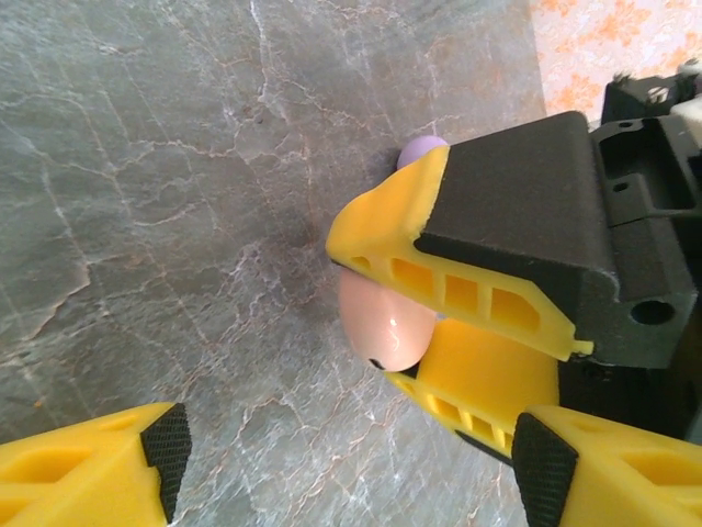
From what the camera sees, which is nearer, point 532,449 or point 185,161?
point 532,449

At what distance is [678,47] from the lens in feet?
1.691

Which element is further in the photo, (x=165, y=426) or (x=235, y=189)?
(x=235, y=189)

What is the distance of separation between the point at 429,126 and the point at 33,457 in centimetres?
23.7

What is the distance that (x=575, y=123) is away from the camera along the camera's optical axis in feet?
0.310

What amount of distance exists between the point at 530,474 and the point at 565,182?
59mm

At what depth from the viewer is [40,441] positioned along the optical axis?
7.0 centimetres

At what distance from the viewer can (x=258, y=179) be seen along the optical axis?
0.458ft

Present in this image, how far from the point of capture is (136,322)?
103 millimetres

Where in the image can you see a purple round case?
(422, 148)

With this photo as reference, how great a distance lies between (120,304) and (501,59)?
1.366 feet

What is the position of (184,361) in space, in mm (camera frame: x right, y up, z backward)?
(-42, -25, -111)

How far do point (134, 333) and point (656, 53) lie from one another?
66.8cm

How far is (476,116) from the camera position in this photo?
0.323 m

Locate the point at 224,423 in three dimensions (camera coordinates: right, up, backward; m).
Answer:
(-0.033, -0.044, -0.118)

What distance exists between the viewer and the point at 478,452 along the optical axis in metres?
0.249

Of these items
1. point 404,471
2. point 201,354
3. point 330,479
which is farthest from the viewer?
point 404,471

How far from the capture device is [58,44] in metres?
0.097
